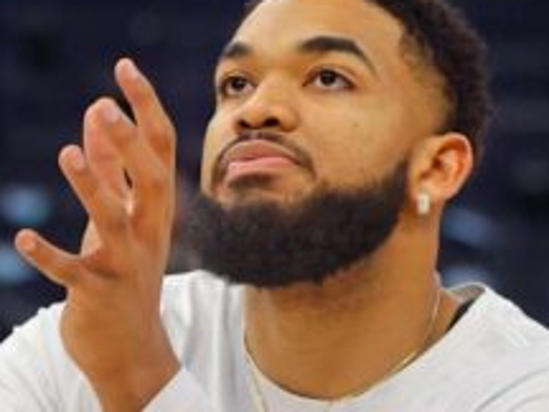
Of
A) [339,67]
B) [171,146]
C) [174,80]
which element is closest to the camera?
[171,146]

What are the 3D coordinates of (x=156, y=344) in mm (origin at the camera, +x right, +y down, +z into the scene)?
(-113, 133, 4760)

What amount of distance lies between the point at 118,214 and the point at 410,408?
112 cm

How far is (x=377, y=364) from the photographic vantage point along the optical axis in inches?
230

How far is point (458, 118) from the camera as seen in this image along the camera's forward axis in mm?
5926

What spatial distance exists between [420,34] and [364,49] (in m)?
0.17

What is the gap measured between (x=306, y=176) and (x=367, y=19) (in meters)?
0.34

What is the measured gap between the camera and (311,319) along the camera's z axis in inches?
230

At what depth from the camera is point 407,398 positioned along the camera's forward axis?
18.8ft

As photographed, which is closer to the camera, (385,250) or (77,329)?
(77,329)

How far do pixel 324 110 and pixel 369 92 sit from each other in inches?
3.9

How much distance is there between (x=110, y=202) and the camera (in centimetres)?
461

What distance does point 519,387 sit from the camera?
555cm

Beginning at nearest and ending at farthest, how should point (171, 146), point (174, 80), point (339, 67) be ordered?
point (171, 146) < point (339, 67) < point (174, 80)

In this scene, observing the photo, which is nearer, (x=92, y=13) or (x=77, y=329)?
(x=77, y=329)

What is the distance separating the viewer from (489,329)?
5863mm

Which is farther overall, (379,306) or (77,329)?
(379,306)

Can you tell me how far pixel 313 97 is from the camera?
5564 mm

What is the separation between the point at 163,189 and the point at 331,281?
110cm

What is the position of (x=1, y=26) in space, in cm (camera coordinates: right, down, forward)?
(-141, -92, 2561)

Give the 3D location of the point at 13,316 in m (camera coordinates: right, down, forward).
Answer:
(-1.09, 0.46, 20.81)

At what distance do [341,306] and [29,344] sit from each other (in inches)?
17.3

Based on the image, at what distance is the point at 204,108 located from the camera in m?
23.3
